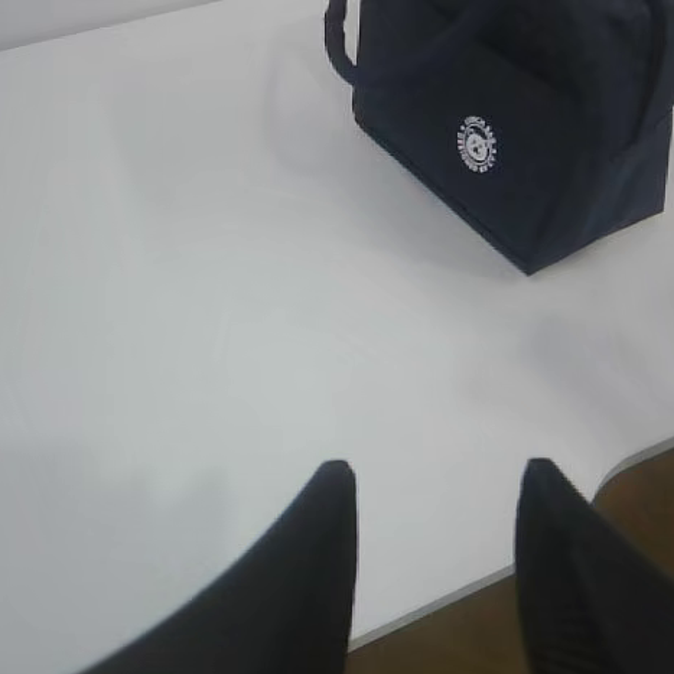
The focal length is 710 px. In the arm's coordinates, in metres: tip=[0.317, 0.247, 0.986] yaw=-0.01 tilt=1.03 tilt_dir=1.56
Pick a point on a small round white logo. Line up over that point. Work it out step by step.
Small round white logo: pixel (476, 145)
Where the gripper would land: below the picture
Error right in the picture ~ 0.028 m
Error up in the picture ~ 0.311 m
Picture right, in the arm's axes = (cos(yaw), sin(yaw)) = (cos(-0.01), sin(-0.01)) = (1.000, -0.010)
Picture up, in the arm's axes = (-sin(yaw), cos(yaw)) = (0.010, 1.000)
Move = error right * picture right + error up * picture up = 0.028 * (1.000, -0.010) + 0.311 * (0.010, 1.000) = (0.031, 0.311) m
New position = tip + move = (0.317, 0.247) + (0.031, 0.311) = (0.348, 0.558) m
Distance to move = sqrt(0.031**2 + 0.311**2) = 0.313 m
Already lined up (within 0.02 m)? 0.313 >= 0.02, so no
